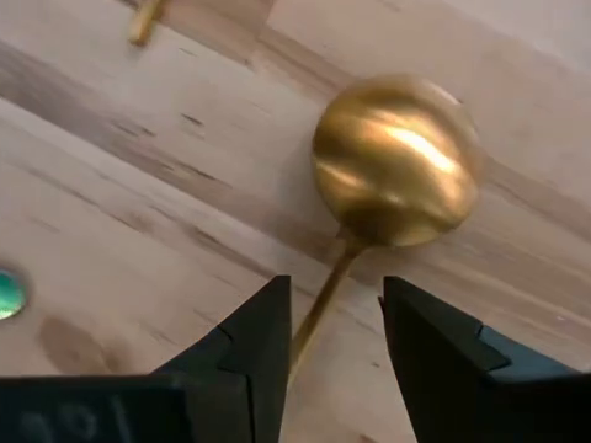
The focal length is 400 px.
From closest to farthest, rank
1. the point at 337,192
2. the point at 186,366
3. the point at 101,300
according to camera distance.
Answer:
the point at 186,366 < the point at 337,192 < the point at 101,300

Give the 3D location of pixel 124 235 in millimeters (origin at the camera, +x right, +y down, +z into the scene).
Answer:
(-58, 5, 137)

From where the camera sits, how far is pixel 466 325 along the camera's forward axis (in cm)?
7.3

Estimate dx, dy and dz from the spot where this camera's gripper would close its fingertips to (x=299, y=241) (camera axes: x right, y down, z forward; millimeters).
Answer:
(-12, -12, 23)

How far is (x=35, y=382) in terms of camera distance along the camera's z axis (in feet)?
0.12

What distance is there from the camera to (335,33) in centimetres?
12.7

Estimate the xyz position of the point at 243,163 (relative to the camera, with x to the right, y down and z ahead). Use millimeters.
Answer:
(-17, -19, 132)

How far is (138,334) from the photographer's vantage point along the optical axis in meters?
0.14

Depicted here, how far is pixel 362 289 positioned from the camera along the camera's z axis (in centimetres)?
13.1

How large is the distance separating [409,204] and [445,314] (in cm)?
4.2

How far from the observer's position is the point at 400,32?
0.12 meters

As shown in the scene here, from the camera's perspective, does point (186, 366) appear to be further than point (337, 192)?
No

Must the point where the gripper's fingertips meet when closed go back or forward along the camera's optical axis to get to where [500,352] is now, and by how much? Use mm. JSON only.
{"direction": "back", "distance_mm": 46}

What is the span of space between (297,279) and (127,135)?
0.245 ft

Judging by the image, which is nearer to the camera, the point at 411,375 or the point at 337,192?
the point at 411,375

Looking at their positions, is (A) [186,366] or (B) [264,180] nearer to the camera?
(A) [186,366]

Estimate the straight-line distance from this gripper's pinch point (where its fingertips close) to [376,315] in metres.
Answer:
0.03

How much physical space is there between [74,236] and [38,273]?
0.062 feet

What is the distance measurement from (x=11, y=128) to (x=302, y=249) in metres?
0.11

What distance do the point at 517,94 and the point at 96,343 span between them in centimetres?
16.3

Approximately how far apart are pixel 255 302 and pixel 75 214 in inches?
3.40

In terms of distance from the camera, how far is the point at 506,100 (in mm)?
123

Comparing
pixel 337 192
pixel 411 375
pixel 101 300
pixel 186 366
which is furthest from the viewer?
pixel 101 300

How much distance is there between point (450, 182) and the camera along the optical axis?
0.373 ft

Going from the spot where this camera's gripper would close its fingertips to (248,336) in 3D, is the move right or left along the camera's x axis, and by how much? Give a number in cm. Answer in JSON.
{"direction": "left", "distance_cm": 2.1}

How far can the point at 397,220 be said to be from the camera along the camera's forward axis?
4.53 inches

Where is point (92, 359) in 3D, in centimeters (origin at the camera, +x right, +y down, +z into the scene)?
(-7.1, 4.8, 14.0)
